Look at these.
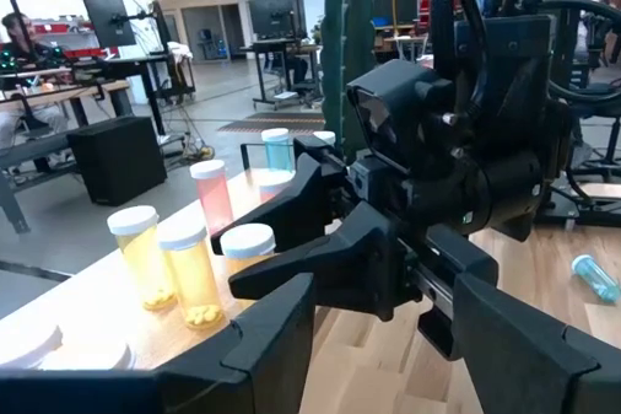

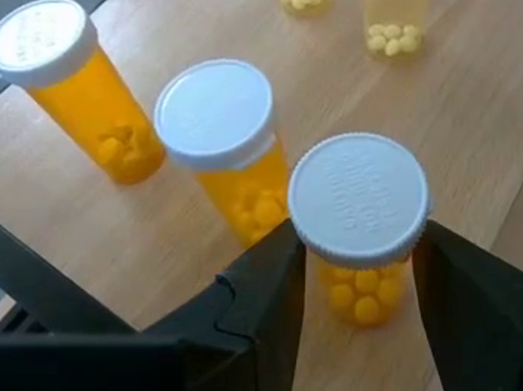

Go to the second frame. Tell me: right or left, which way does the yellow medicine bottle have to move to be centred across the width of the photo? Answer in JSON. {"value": "right"}
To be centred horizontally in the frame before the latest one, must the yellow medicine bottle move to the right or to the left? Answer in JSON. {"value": "right"}
